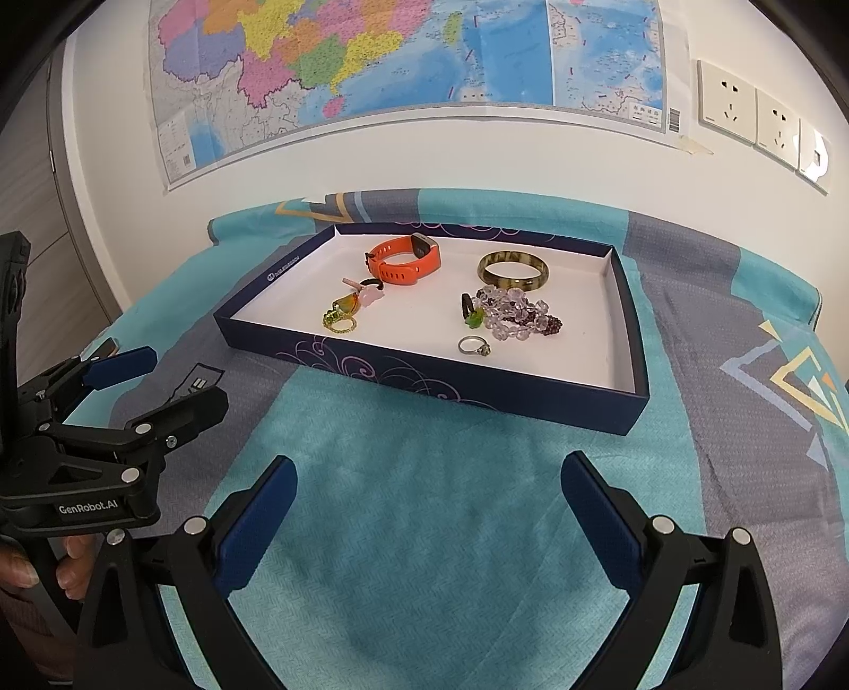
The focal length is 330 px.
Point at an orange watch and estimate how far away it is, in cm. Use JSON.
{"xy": [399, 274], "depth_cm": 25.9}
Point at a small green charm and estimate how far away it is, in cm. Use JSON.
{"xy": [476, 317], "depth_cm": 21.3}
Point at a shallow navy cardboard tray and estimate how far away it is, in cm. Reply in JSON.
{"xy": [585, 406], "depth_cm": 14.3}
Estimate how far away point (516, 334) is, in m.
0.208
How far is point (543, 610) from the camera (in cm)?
9.5
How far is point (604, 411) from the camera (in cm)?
14.0
